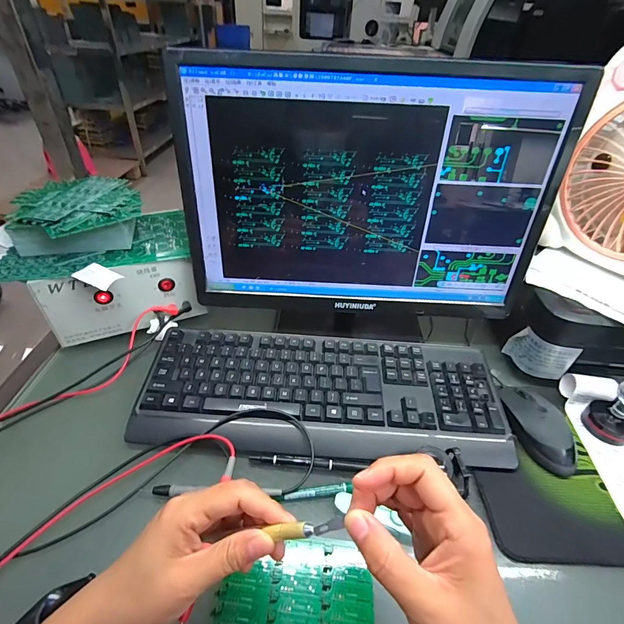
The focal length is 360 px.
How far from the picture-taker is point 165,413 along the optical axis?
419mm

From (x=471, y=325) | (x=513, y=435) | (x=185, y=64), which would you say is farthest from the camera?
(x=471, y=325)

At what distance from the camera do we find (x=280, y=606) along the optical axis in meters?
0.297

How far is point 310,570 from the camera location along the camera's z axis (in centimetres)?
31.8

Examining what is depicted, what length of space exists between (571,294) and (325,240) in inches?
12.69

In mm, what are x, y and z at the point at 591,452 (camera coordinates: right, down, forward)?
(338, 170, 434)

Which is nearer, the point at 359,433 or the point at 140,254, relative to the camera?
the point at 359,433

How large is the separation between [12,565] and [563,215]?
0.749 m

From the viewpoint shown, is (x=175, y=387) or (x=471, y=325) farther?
(x=471, y=325)

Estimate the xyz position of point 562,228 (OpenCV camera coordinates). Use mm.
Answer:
(366, -122, 526)

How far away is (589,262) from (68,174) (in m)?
0.791

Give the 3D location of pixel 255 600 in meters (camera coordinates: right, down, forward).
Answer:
(-0.047, 0.241, 0.299)

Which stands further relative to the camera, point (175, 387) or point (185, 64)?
point (175, 387)

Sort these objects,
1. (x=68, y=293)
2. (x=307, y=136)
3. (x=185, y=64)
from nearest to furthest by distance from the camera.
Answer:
1. (x=185, y=64)
2. (x=68, y=293)
3. (x=307, y=136)

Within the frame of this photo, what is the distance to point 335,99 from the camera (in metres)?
0.379

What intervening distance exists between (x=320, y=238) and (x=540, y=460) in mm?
366

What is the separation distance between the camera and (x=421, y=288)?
493 millimetres

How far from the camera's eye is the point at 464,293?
0.497m

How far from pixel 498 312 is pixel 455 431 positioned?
19.7 cm

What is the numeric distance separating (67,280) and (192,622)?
0.396m

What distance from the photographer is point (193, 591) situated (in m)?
0.218

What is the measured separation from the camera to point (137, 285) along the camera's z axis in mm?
498

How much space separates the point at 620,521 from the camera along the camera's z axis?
1.229 feet
